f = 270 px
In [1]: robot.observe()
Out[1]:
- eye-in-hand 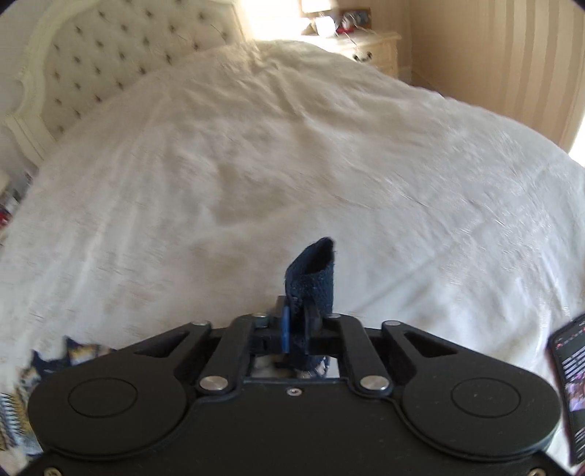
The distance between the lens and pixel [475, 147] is 0.24 metres.
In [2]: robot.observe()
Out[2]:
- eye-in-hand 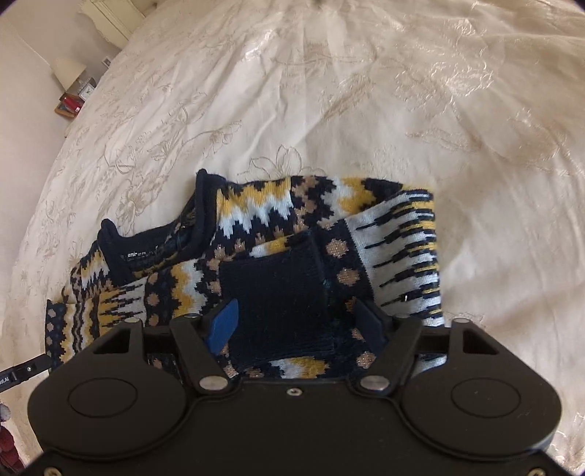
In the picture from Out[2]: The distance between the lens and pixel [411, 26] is 0.21 metres.
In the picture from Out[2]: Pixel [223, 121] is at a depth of 0.25 metres.
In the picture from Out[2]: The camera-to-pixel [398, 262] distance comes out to 0.14 metres.
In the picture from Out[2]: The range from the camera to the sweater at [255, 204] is 0.19 metres.
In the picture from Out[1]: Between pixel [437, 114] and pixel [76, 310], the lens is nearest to pixel [437, 114].
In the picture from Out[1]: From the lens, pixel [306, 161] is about 0.33 metres away.
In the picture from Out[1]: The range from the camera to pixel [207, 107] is 0.70 metres.
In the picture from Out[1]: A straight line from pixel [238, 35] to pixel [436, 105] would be 1.30 metres long.
